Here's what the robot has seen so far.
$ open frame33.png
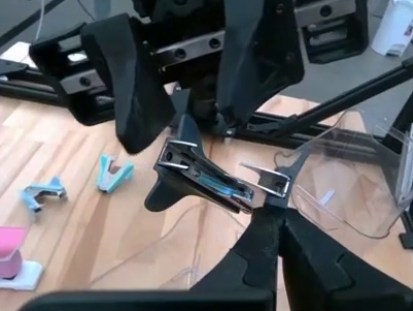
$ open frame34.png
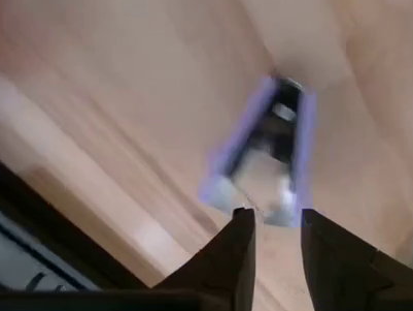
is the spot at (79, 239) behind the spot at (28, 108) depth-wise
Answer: Yes.
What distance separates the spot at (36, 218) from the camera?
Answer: The depth is 0.171 m.
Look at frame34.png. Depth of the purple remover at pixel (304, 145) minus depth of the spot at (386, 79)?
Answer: The gap is 0.021 m.
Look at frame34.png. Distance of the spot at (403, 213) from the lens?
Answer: I'd say 0.138 m.
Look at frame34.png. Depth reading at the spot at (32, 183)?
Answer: I'd estimate 0.171 m.
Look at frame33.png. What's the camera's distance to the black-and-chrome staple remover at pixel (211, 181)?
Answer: Approximately 0.126 m.
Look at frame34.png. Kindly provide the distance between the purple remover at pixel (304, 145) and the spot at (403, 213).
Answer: I get 0.058 m.
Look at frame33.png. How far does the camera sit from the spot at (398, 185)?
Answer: Roughly 0.547 m.
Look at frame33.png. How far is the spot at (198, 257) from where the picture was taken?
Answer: That's 0.426 m.
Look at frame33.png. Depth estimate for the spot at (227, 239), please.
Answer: 0.452 m.
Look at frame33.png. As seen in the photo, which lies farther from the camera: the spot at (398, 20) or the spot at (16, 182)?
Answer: The spot at (398, 20), by depth.
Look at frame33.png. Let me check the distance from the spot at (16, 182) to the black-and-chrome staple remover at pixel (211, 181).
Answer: 0.436 m
